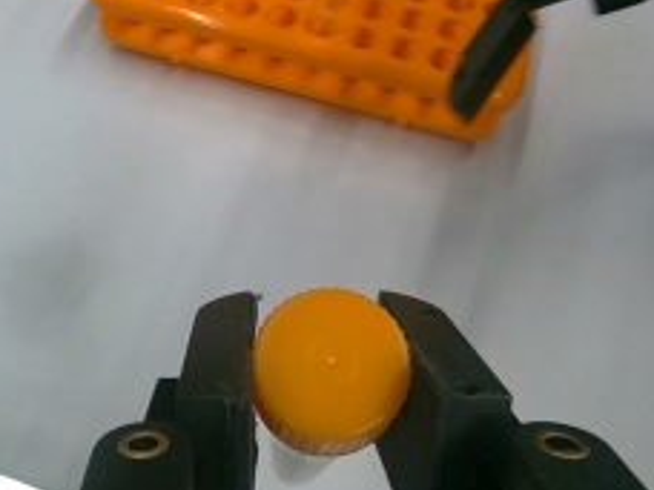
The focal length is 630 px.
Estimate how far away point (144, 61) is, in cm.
37.9
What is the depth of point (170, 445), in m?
0.07
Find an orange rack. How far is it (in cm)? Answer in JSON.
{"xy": [348, 32], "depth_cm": 33.2}
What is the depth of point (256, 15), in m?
0.33
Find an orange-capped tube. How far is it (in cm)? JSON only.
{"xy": [331, 353], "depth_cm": 7.9}
